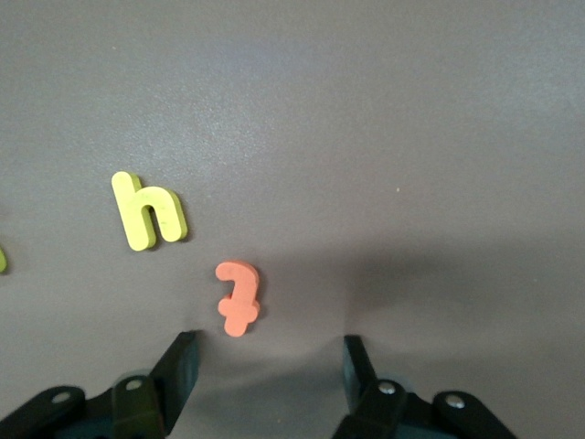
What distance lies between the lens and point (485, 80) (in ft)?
0.47

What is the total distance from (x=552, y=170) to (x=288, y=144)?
11.0 cm

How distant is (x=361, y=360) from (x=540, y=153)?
0.366 ft

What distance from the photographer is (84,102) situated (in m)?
0.15

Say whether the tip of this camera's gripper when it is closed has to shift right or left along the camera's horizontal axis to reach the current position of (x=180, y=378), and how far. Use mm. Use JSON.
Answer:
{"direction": "left", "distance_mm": 33}

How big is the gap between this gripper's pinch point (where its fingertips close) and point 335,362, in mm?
31

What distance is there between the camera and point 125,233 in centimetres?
15.4

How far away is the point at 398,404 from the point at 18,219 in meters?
0.17

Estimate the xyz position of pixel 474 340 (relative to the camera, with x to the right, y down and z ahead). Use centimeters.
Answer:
(7.6, 5.1, 14.9)

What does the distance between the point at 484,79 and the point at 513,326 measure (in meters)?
0.10

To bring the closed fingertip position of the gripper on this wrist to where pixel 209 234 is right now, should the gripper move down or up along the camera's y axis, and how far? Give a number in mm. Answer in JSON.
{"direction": "up", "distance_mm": 54}

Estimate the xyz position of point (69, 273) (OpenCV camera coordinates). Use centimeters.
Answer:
(-10.0, 2.3, 15.6)

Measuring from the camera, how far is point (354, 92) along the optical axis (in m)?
0.15

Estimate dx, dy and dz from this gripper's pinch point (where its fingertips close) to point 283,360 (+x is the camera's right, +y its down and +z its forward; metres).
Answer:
(0.006, 0.001, -0.011)

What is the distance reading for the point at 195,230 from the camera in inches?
6.00

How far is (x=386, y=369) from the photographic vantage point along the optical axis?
151 millimetres

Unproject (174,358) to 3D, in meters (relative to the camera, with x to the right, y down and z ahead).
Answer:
(-0.045, 0.051, 0.132)

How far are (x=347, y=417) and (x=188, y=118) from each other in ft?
0.41

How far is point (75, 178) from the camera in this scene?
0.504 feet

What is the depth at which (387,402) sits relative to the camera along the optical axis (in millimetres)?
104

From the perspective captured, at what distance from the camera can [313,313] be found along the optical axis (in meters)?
0.15

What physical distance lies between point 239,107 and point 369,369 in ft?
0.38
